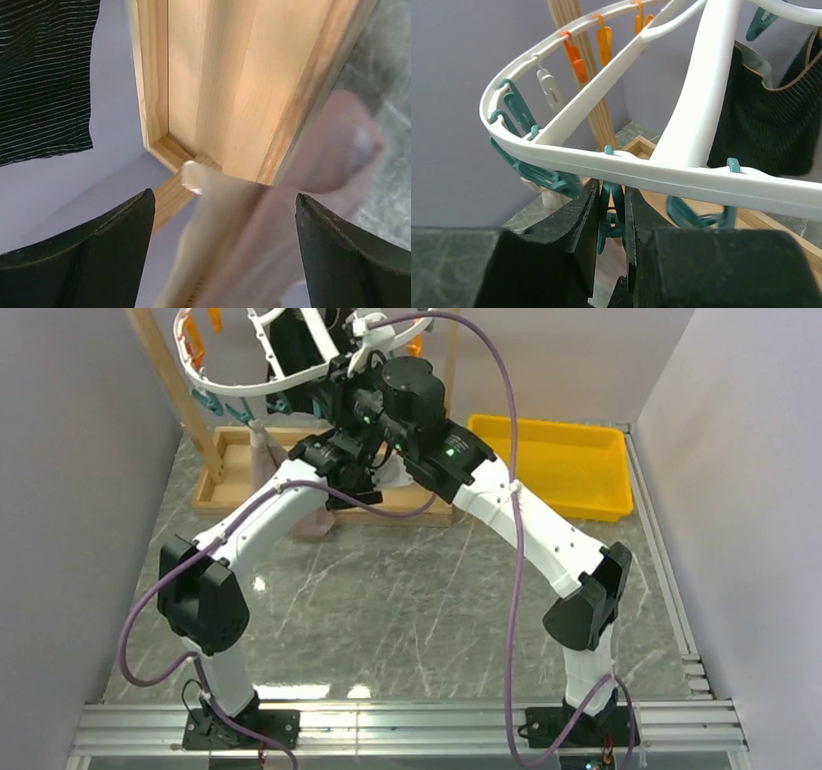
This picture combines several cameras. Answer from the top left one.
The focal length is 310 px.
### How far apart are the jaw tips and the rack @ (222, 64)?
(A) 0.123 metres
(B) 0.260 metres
B

